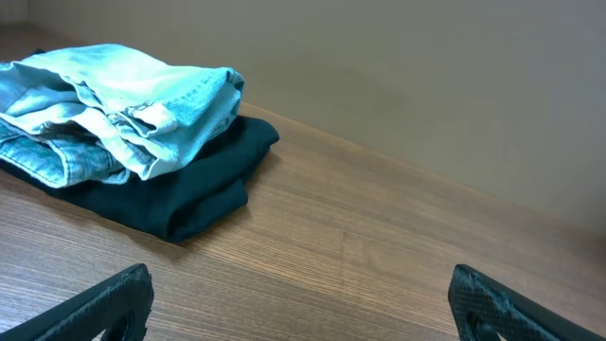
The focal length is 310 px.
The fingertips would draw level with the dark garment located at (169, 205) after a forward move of 0.157 meters.
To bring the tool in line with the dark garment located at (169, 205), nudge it left.
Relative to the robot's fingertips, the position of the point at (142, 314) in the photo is lower.
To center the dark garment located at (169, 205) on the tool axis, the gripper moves 0.118 meters to the left and 0.072 meters down.
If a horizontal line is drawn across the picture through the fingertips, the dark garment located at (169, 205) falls above it.
